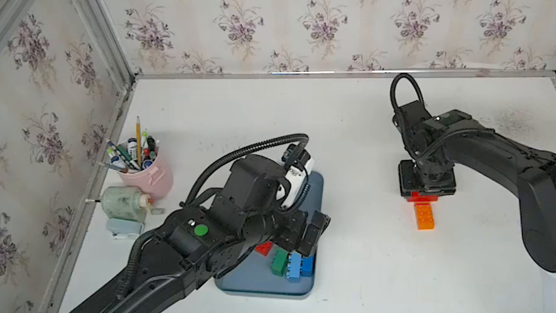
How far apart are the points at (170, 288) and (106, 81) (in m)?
0.866
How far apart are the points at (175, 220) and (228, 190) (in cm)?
7.0
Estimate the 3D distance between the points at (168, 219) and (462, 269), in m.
0.605
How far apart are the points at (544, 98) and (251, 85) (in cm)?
77.8
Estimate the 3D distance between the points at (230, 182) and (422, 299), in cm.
48.4
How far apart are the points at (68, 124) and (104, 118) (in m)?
0.174
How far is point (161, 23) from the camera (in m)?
1.155
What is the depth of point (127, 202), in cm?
90.1
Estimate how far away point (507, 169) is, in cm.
59.5
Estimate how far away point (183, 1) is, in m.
1.114
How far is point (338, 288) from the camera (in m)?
0.874
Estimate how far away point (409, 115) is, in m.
0.827
